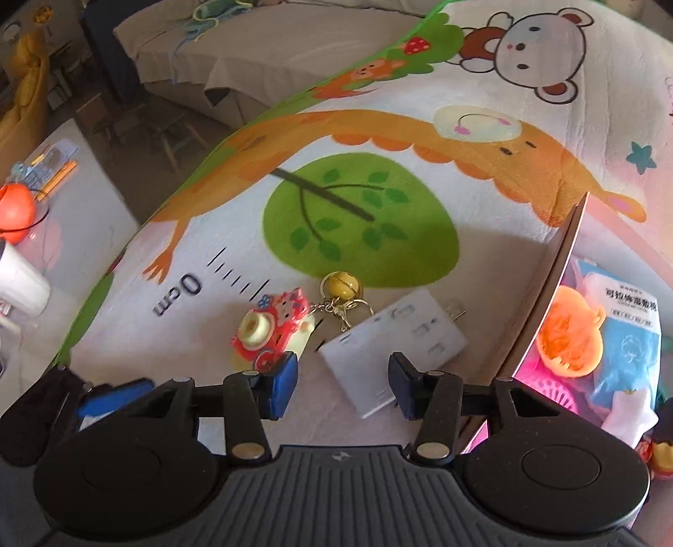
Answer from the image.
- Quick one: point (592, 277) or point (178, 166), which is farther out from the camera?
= point (178, 166)
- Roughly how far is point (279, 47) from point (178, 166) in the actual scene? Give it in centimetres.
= 64.0
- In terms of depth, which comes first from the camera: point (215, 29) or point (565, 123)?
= point (565, 123)
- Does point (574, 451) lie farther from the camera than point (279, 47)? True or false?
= false
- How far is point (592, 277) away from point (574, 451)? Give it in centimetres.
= 18.7
